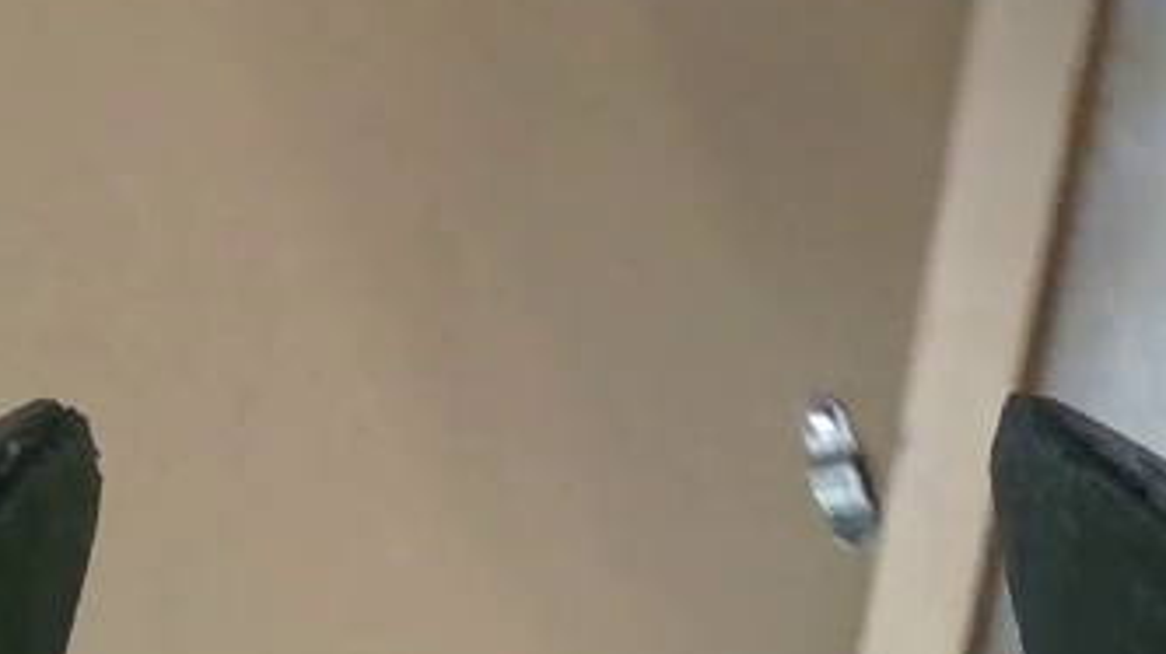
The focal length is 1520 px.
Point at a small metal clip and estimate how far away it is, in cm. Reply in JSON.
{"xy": [845, 498], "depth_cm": 24.4}
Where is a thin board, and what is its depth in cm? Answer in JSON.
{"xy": [162, 19], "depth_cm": 29.5}
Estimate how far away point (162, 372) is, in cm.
31.5
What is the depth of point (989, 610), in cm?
23.8
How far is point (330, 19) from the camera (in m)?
0.274
